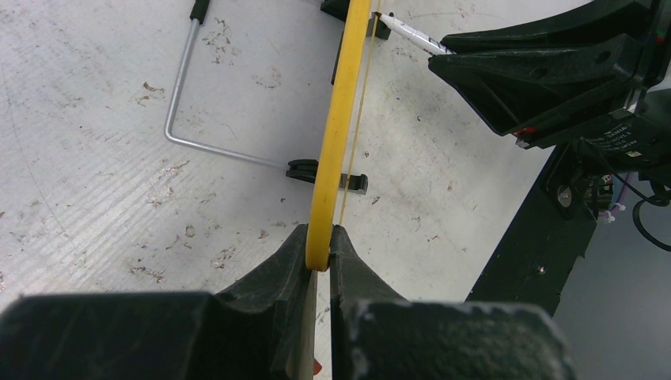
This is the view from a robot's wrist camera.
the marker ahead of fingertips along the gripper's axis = 16.7 centimeters
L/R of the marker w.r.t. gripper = right
